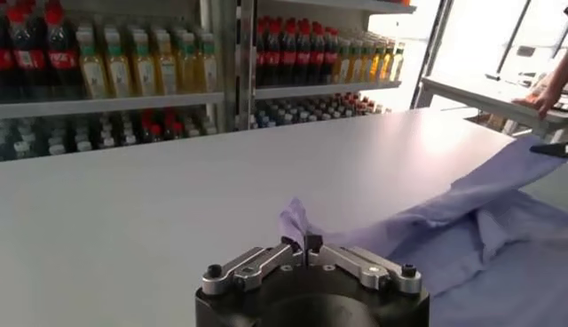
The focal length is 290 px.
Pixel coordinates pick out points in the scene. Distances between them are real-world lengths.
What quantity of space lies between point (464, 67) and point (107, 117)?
3154 mm

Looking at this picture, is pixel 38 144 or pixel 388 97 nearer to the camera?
pixel 38 144

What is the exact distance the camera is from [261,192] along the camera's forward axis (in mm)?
449

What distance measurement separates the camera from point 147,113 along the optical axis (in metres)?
1.119

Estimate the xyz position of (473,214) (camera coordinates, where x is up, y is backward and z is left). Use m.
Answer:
(-0.068, -0.429, -0.279)

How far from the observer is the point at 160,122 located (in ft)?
3.629

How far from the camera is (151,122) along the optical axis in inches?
42.52

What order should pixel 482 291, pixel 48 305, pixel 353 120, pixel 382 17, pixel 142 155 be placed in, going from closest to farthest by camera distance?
pixel 48 305, pixel 482 291, pixel 142 155, pixel 353 120, pixel 382 17

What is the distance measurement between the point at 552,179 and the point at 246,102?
0.863 meters

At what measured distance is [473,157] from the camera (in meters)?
0.646

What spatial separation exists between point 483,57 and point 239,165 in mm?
3405

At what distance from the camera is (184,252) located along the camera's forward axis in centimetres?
33.3

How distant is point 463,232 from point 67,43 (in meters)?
1.058

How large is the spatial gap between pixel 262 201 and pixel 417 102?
4.378 feet

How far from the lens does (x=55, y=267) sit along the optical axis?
29.7cm

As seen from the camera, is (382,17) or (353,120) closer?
(353,120)

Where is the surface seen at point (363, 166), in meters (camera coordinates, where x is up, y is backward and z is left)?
(0.003, -0.553, -0.150)

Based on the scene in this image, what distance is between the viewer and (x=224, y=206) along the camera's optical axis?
0.410 m

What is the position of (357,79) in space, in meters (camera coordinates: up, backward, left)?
(0.427, -1.413, -0.353)

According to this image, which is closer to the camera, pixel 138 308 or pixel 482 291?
pixel 138 308

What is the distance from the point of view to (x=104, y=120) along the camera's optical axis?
110.7cm

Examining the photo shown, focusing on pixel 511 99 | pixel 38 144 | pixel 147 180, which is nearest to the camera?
pixel 147 180

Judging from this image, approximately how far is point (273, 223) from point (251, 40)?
2.473ft
